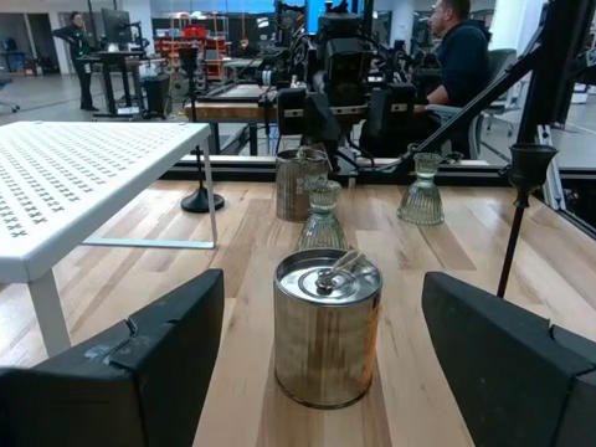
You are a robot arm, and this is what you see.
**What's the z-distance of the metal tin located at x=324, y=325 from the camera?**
26.1 cm

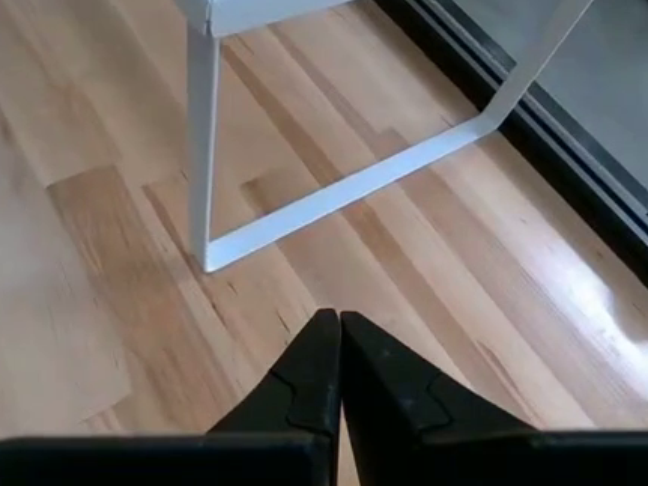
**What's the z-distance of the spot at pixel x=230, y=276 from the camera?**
24.6 cm

